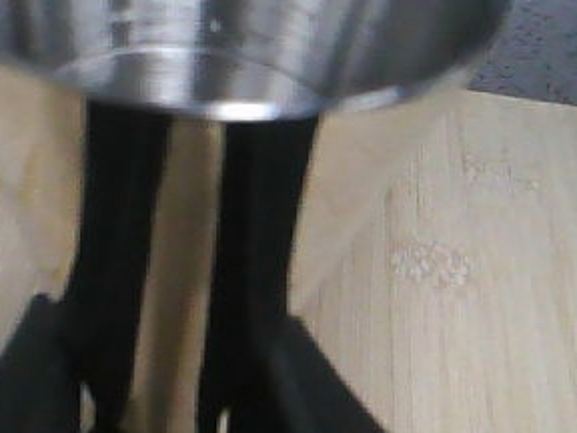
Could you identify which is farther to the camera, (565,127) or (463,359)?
(565,127)

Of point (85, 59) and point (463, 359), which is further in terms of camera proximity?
point (463, 359)

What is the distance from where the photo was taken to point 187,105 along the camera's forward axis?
6.4 cm

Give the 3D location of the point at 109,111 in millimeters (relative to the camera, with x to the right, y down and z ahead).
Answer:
(-11, -7, 62)

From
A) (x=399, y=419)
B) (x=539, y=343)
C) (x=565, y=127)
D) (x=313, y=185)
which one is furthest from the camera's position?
(x=565, y=127)

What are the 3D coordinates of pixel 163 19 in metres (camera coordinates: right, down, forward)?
(-0.013, -0.021, 0.105)

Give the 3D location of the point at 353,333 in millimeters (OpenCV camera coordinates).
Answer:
(14, 26, 234)

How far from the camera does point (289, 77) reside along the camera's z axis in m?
0.11

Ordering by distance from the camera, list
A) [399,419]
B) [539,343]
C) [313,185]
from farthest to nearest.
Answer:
[539,343] → [399,419] → [313,185]

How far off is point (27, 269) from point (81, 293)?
15.5 cm

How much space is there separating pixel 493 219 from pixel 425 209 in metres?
0.02

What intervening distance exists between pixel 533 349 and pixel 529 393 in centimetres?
1.3

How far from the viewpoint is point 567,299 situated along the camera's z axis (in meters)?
0.25

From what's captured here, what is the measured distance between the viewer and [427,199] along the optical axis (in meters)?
0.28

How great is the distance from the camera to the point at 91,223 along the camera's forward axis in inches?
2.89

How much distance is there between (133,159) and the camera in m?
0.07

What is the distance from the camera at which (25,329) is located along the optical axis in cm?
10.1

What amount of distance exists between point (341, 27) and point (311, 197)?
37mm

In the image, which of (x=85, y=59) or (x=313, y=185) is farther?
(x=85, y=59)

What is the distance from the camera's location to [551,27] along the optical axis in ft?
1.31

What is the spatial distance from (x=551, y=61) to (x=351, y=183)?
323mm

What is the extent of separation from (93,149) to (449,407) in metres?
0.17

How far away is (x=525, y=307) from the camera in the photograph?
0.818 feet
